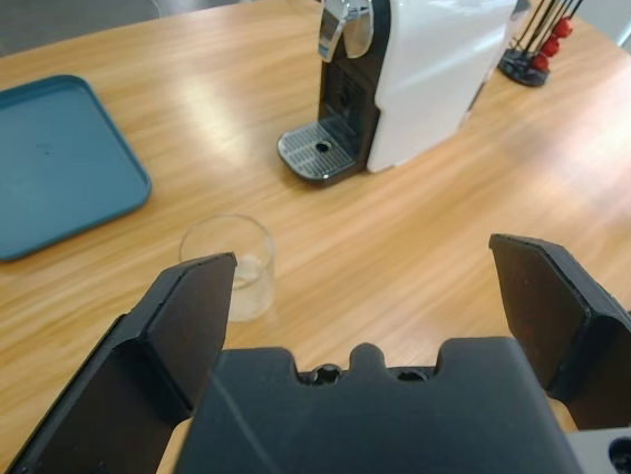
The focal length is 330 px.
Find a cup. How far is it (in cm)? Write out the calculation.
Pixel: (239, 233)
Endpoints: (204, 220), (271, 303)
Apparent size = sqrt((271 - 204)^2 + (303 - 220)^2) = 107 px
Actual size ≈ 10.0 cm
Depth = focal length * actual size / apparent size = 330 * 10.0 / 107 = 30.8 cm
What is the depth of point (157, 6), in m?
1.739
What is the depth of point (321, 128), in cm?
42.6
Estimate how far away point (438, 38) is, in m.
0.316
